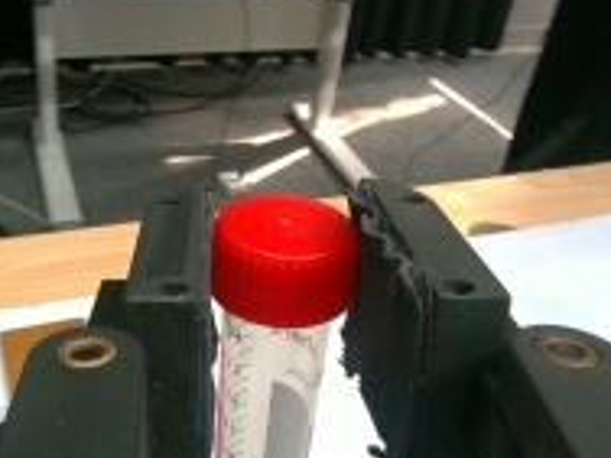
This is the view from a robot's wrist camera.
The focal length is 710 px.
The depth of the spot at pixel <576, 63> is 154.3 centimetres.
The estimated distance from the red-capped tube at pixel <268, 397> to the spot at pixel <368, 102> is 220.3 centimetres.
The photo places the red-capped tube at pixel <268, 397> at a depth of 10.2 centimetres.
